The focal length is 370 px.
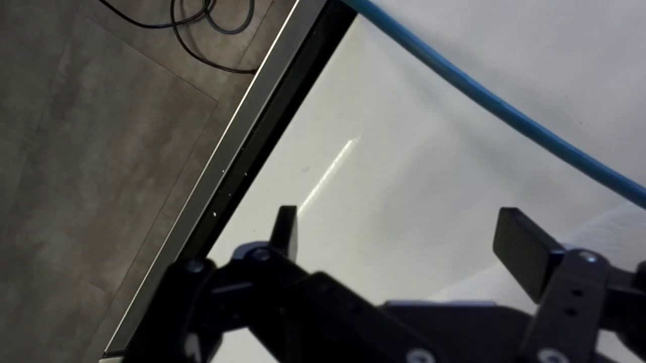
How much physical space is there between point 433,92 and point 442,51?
25 mm

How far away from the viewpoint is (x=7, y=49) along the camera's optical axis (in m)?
1.09

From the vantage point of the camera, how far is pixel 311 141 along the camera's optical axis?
0.25 metres

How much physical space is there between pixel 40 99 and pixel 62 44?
19.6 centimetres

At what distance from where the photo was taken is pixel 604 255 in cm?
26.6

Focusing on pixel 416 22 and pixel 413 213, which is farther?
pixel 413 213

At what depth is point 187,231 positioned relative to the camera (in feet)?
1.08

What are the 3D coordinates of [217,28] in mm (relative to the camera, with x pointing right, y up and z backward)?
(-298, 423, -1017)

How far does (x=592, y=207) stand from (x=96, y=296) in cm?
163.3

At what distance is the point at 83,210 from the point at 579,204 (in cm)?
144.1

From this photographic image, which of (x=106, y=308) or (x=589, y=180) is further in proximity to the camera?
(x=106, y=308)

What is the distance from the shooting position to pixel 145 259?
4.391 feet

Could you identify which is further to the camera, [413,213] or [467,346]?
[413,213]

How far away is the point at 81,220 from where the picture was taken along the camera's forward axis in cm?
129.2

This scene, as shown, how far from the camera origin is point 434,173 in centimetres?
25.2

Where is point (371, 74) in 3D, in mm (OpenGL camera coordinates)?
(28, 67, -230)

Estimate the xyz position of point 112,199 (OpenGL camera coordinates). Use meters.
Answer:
(-0.719, -0.058, -1.252)

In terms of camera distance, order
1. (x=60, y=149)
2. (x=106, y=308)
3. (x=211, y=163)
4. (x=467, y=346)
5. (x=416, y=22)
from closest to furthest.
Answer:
(x=467, y=346) → (x=416, y=22) → (x=211, y=163) → (x=60, y=149) → (x=106, y=308)

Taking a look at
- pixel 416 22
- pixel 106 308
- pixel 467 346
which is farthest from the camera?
pixel 106 308

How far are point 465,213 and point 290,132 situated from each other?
135 mm

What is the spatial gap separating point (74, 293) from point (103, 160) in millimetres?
595

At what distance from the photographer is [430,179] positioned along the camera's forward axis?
254 mm

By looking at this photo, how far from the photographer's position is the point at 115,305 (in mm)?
1429
